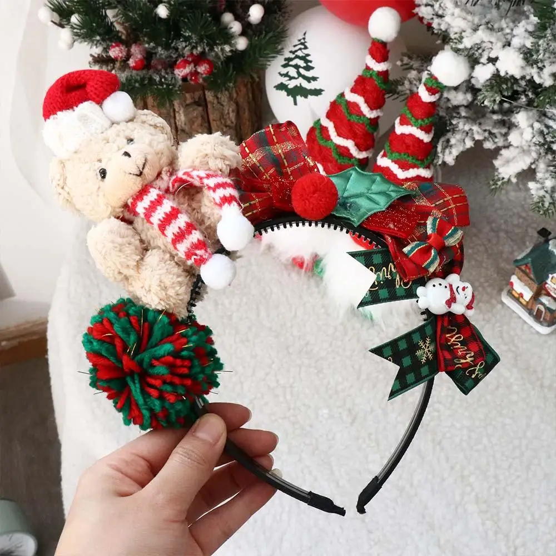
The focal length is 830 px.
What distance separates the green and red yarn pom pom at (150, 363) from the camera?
Around 35.3 centimeters.
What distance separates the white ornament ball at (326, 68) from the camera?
Around 57.0 centimeters.
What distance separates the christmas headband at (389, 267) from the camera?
Around 39.3 centimeters.
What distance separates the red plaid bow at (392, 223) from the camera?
Around 39.8 centimeters.
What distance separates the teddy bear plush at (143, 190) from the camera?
Around 35.4 centimeters.
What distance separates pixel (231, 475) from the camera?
Around 47.0 centimeters.
